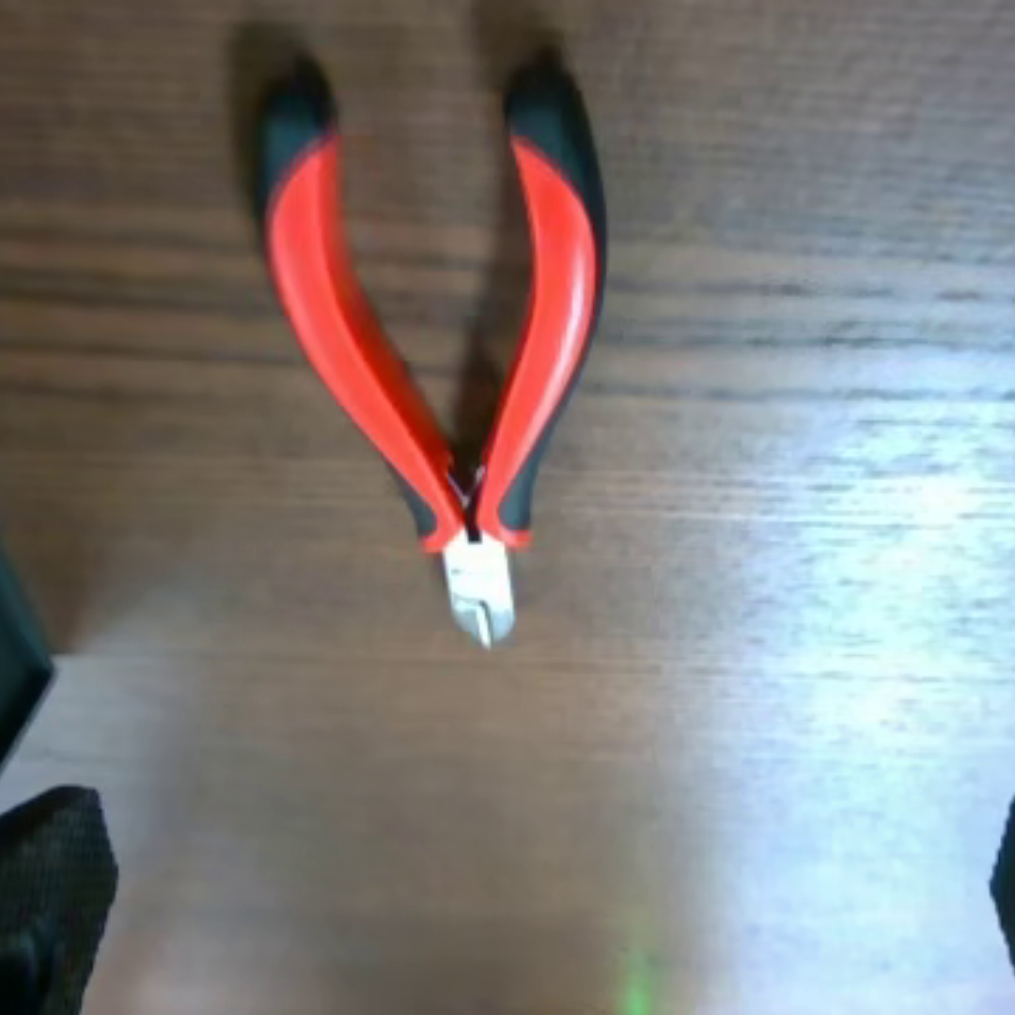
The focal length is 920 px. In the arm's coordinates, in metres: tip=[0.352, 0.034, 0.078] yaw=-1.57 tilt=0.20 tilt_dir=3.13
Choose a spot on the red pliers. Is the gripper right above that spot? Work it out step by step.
Red pliers: pixel (469, 511)
Going straight down, the gripper lands at: (556, 442)
Offset right in the picture ≈ -0.016 m
Offset up in the picture ≈ -0.015 m
Picture right, in the arm's axes = (cos(yaw), sin(yaw)) = (cos(-1.57), sin(-1.57)) = (0.001, -1.000)
Picture up, in the arm's axes = (-sin(yaw), cos(yaw)) = (1.000, 0.001)
Move = offset right * picture right + offset up * picture up = -0.016 * (0.001, -1.000) + (-0.015) * (1.000, 0.001) = (-0.015, 0.016) m
Target = tip + move = (0.352, 0.034) + (-0.015, 0.016) = (0.337, 0.050) m
Length of the move = sqrt((-0.015)^2 + 0.016^2) = 0.022 m
Lined up (within 0.02 m)? 0.022 >= 0.02, so no
